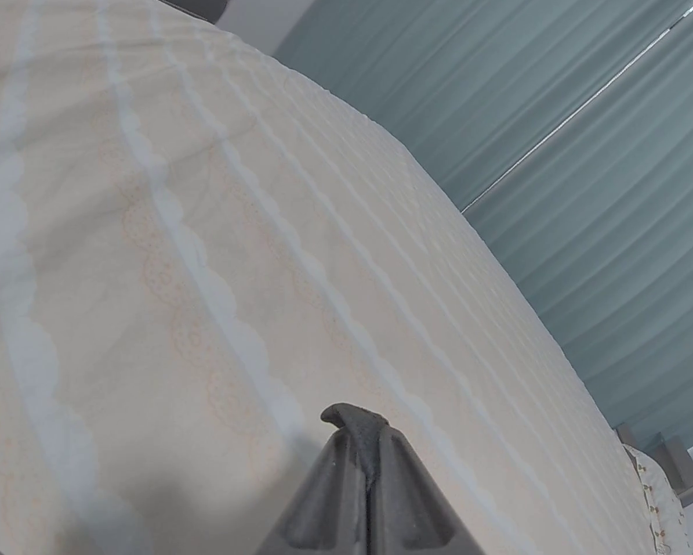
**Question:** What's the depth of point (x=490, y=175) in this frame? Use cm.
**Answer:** 122.3 centimetres.

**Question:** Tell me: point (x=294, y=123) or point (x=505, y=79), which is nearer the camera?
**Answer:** Point (x=294, y=123).

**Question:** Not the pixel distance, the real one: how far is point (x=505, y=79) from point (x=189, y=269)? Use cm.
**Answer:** 153.1 centimetres.

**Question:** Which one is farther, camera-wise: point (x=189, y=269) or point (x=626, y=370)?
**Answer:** Point (x=626, y=370).

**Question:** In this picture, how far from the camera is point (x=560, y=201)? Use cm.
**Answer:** 108.4 centimetres.

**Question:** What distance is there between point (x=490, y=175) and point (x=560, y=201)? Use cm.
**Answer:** 32.8 centimetres.

